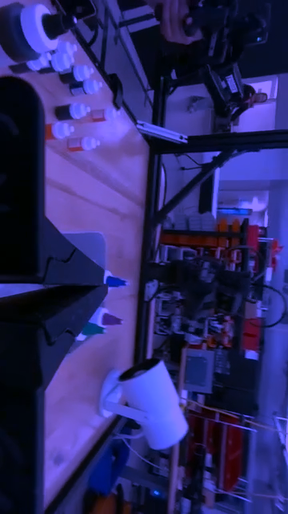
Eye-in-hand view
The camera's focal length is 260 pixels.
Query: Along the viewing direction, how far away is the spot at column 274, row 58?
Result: 2.5 metres
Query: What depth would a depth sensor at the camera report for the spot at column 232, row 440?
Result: 3.7 metres
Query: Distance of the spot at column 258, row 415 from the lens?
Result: 4.4 metres
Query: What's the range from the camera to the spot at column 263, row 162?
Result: 4.4 metres
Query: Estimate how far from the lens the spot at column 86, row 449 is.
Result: 0.5 metres
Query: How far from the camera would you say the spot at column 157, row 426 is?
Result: 0.5 metres
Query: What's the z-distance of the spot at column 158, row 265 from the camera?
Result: 0.7 metres
